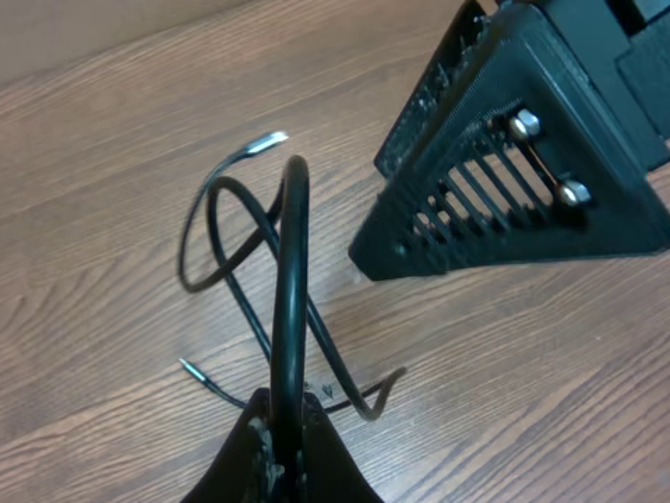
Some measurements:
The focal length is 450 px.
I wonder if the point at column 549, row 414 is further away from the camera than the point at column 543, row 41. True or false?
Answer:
True
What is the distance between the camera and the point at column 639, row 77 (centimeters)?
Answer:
9.9 cm
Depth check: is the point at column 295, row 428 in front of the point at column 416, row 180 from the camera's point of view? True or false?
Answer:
True
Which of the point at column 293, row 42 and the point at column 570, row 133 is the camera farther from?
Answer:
The point at column 293, row 42
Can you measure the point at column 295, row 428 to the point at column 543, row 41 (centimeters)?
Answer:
9.1 cm
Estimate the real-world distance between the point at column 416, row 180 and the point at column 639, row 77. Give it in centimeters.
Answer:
5.2 cm
